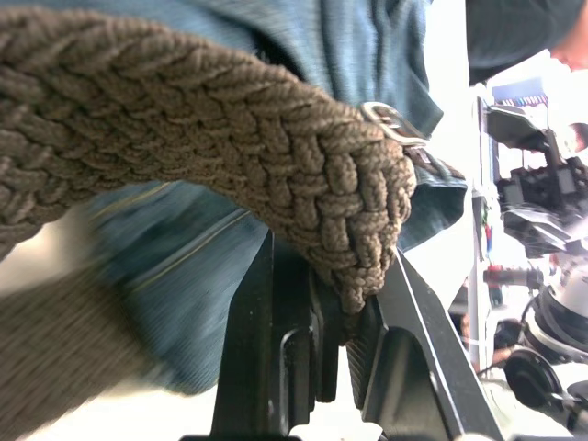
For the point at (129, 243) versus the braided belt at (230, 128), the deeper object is the point at (129, 243).
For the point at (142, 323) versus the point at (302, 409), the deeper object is the point at (142, 323).
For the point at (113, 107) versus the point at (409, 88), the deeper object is the point at (409, 88).
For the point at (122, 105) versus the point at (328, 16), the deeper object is the point at (328, 16).
